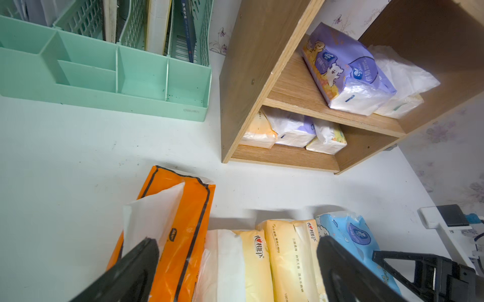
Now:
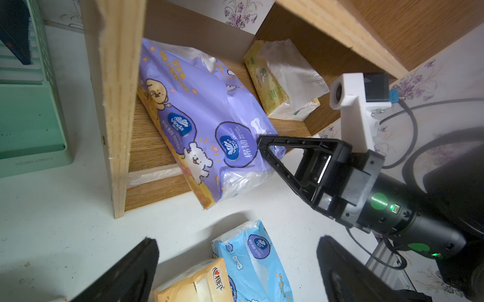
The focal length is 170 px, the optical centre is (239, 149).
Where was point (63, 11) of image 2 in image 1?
[211, 40]
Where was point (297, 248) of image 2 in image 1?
hidden
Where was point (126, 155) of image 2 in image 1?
[279, 74]
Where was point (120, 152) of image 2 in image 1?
[279, 68]
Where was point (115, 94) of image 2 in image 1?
[307, 14]
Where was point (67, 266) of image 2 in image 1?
hidden
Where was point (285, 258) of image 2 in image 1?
hidden
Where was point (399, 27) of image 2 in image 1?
out of view
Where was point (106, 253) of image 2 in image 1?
[214, 182]
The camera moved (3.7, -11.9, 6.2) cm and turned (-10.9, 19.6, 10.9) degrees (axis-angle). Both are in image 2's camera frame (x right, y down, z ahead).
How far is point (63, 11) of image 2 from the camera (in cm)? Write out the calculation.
Match in image 1: (211, 40)
Lens distortion: small, but non-square pixels can throw off triangulation
Estimated depth: about 35.2 cm
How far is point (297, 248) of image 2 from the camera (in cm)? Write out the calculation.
Match in image 1: hidden, so can't triangulate
Estimated depth: about 41.1 cm
